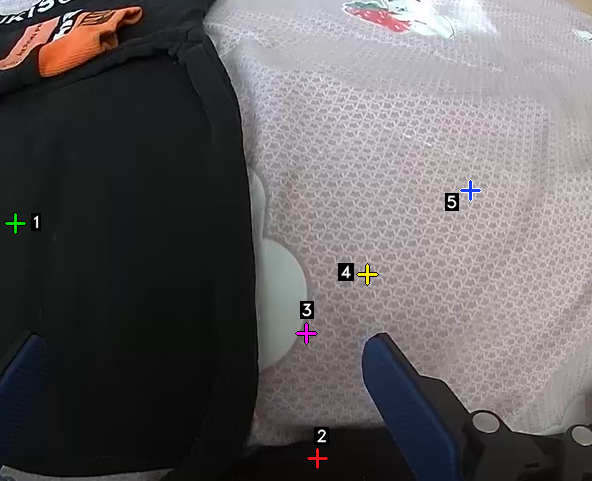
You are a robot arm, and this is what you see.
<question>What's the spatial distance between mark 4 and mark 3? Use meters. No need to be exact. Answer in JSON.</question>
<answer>{"estimate_m": 0.03}</answer>
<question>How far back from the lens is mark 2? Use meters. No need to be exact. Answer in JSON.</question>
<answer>{"estimate_m": 0.13}</answer>
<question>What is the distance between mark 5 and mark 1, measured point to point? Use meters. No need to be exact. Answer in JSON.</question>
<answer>{"estimate_m": 0.20}</answer>
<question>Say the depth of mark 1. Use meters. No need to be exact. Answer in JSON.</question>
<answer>{"estimate_m": 0.14}</answer>
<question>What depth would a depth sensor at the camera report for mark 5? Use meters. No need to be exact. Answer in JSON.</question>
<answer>{"estimate_m": 0.16}</answer>
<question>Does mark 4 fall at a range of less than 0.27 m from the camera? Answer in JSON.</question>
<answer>{"estimate": true}</answer>
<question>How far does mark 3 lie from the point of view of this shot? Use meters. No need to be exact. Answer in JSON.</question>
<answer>{"estimate_m": 0.14}</answer>
